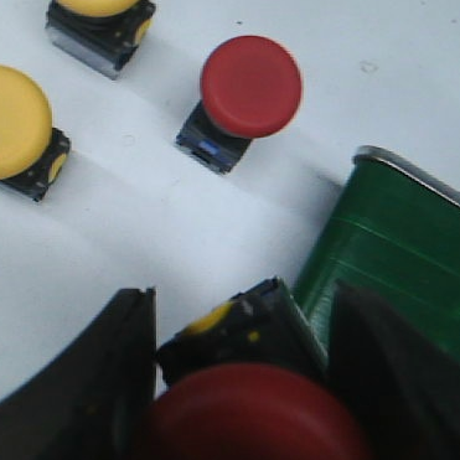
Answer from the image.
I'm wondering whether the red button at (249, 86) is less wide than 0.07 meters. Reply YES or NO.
YES
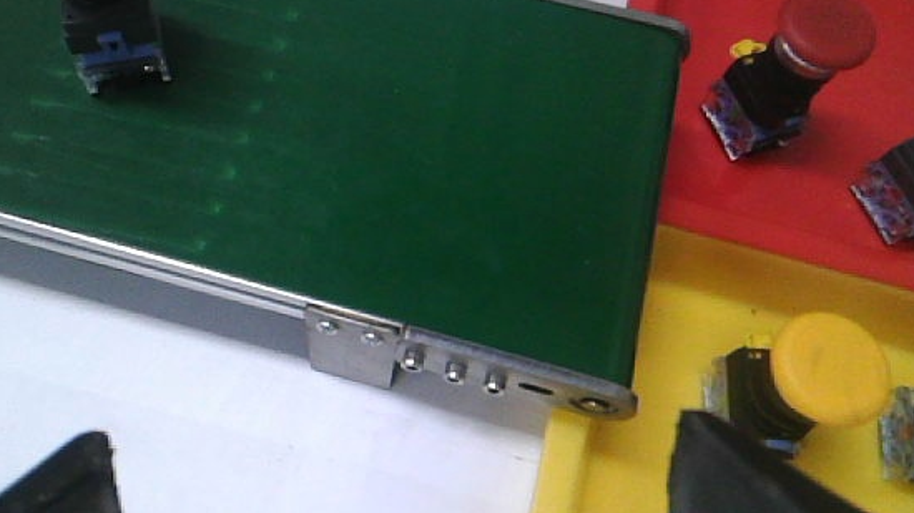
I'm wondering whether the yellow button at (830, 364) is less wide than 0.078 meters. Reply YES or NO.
YES
